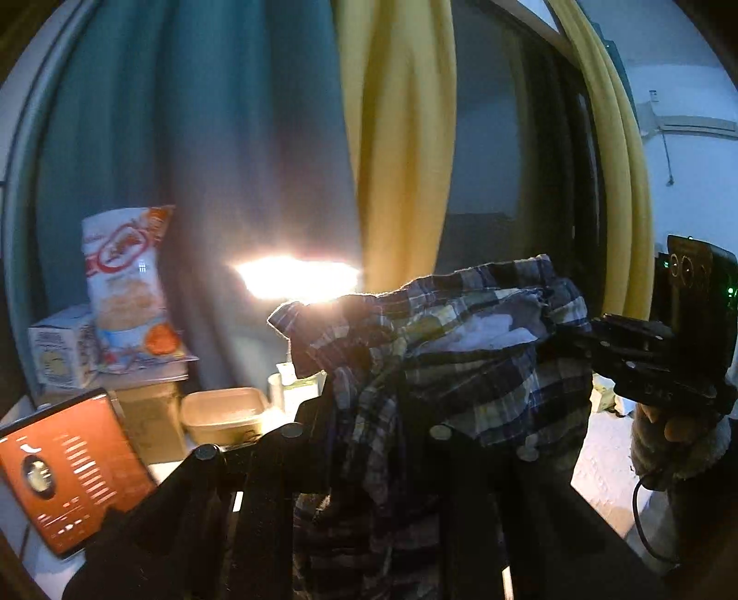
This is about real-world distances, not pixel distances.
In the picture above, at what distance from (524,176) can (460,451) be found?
1213 mm

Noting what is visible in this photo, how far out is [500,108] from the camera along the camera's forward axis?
824 millimetres

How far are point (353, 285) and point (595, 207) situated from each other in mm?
1002

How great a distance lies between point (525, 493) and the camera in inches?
2.15

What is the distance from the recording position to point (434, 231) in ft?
1.724

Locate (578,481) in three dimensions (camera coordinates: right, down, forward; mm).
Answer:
(296, 242, 267)

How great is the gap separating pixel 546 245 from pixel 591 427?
829 millimetres

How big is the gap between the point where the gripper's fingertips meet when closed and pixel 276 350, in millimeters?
382

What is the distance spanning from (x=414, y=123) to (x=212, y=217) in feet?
1.257

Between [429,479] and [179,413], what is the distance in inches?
17.79

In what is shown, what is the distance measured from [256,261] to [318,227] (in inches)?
4.32

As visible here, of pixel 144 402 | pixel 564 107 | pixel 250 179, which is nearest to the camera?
pixel 144 402

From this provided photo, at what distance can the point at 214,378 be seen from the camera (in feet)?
1.459

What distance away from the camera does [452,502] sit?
54 mm

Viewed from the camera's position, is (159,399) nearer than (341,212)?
Yes

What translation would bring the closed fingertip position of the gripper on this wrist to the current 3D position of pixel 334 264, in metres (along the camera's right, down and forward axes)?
(-0.057, -0.110, 0.307)

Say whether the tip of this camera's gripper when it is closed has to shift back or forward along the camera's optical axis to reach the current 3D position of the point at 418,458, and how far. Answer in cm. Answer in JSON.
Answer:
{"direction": "back", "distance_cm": 5.7}

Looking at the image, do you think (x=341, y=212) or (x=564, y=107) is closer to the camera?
(x=341, y=212)

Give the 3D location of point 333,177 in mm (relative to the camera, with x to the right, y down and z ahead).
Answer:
(-58, -208, 400)

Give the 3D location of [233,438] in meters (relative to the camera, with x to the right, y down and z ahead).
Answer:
(-0.225, 0.207, 0.390)

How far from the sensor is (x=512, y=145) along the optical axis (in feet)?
2.900

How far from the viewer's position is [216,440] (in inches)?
14.81

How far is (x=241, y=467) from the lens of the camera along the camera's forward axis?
0.071 m

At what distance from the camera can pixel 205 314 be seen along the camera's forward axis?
0.412 metres

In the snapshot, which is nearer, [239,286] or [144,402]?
[144,402]

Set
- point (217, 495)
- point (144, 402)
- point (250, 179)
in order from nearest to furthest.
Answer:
point (217, 495) → point (144, 402) → point (250, 179)

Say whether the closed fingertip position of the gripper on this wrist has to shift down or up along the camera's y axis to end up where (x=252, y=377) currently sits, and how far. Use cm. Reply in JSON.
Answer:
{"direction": "down", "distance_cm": 8.3}
